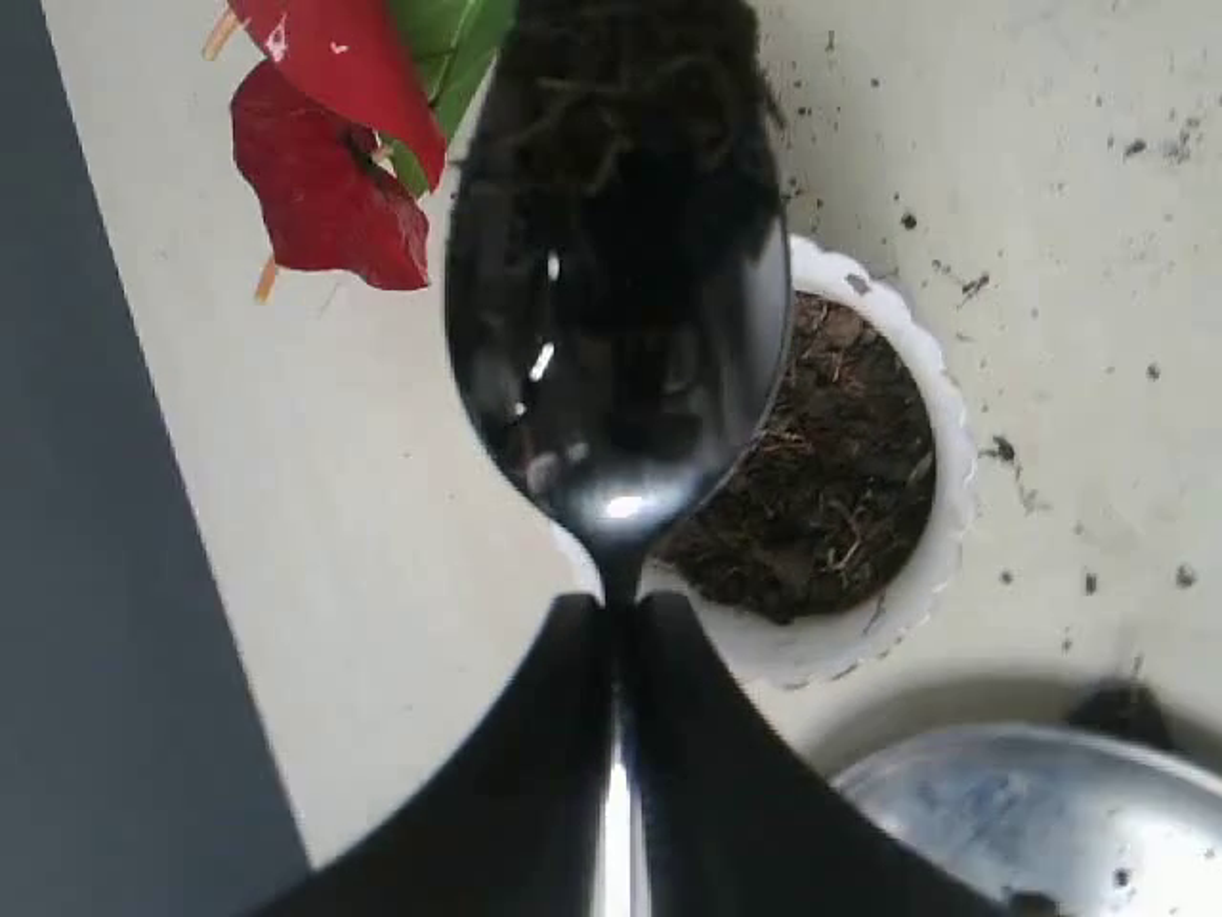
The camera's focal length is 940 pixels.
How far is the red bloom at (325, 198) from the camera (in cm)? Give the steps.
Actual size ≈ 7.7 cm
Opposite edges: (249, 75), (381, 288)
Apparent size = √((381 − 249)² + (288 − 75)²) = 251 px
Distance = focal length × actual size ÷ apparent size = 940 × 7.7 ÷ 251 = 28.8 cm
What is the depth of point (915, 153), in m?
0.303
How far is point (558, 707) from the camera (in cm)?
8.7
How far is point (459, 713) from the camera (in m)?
0.419
